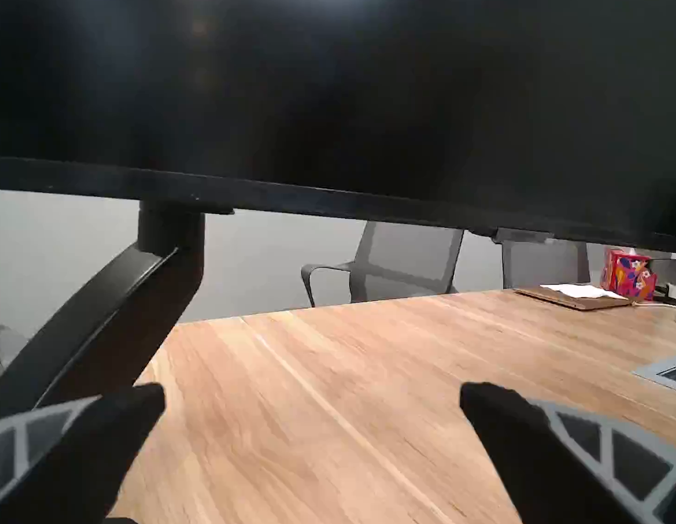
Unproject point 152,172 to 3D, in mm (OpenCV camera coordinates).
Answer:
(-85, -42, 200)

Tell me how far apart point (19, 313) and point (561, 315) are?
2.309 metres

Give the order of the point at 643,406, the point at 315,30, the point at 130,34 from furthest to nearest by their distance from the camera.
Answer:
the point at 643,406, the point at 315,30, the point at 130,34

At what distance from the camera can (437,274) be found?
1.662 metres

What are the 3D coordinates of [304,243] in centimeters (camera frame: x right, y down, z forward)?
(-19.3, -11.7, 274.0)

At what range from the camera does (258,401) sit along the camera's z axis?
1.589 feet

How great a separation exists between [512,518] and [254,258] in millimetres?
2382

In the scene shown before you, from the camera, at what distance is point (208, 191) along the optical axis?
0.212 m

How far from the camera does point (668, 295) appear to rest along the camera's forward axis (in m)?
1.227

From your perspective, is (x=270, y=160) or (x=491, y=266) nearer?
(x=270, y=160)

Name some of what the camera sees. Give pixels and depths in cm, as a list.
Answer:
- monitor (238,40): 20.4 cm

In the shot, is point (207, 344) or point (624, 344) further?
point (624, 344)

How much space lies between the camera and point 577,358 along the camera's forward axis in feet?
2.263

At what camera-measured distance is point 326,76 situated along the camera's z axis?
0.732 ft

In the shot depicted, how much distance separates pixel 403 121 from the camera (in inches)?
9.60

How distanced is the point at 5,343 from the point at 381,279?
1.349m

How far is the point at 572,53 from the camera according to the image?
0.276 meters

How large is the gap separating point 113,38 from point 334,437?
0.374 m
